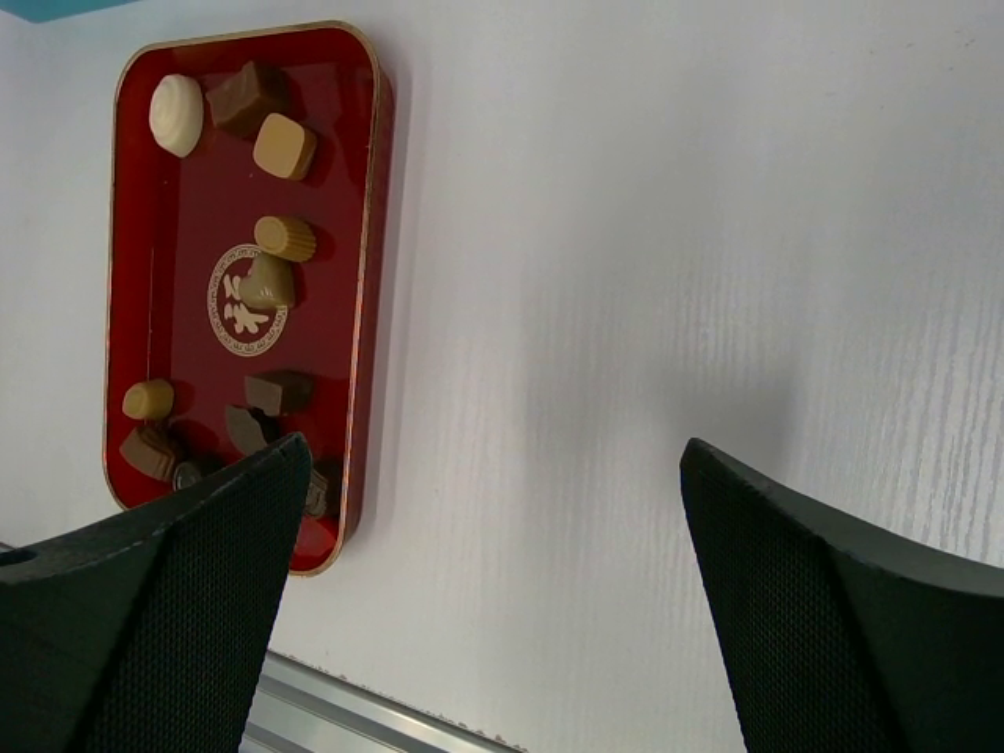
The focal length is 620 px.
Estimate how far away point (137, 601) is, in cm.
8.0
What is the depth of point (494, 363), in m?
0.248
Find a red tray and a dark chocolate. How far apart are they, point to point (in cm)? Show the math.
Red tray: at (185, 212), depth: about 31.7 cm
Dark chocolate: at (280, 392), depth: about 27.0 cm
Gap in the image plane: about 11.4 cm
Depth gap = 31.7 - 27.0 = 4.7 cm
Straight-line distance = sqrt(gap in the image plane^2 + depth gap^2) = sqrt(11.4^2 + 4.7^2) = 12.3 cm
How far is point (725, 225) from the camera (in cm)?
20.7
